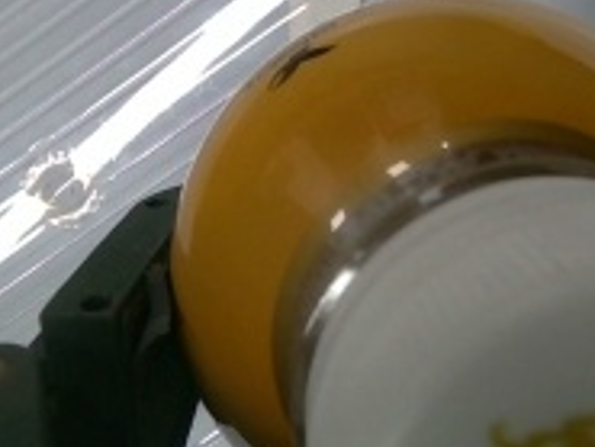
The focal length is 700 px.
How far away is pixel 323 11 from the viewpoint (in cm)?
22.7

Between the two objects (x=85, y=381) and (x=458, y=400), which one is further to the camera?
(x=85, y=381)

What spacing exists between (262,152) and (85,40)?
0.167m

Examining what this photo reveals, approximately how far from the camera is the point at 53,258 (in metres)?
0.251

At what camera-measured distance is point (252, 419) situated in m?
0.093

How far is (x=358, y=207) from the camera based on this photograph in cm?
8.1

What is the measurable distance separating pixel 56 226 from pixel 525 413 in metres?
0.220

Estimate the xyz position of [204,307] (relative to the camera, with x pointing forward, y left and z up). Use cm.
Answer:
(9.5, 1.2, -1.1)

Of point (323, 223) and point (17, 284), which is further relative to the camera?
point (17, 284)

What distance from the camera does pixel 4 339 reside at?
0.850ft

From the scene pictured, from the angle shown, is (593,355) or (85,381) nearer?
(593,355)

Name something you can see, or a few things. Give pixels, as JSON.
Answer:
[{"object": "light bulb", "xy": [435, 184]}]

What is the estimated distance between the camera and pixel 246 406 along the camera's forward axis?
0.093m

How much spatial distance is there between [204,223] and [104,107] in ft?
0.518

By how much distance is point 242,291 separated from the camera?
0.090 metres

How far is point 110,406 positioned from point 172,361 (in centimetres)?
1.2

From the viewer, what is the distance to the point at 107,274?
3.82 inches

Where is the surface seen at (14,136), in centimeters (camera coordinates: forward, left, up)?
(24.3, 9.4, 3.0)
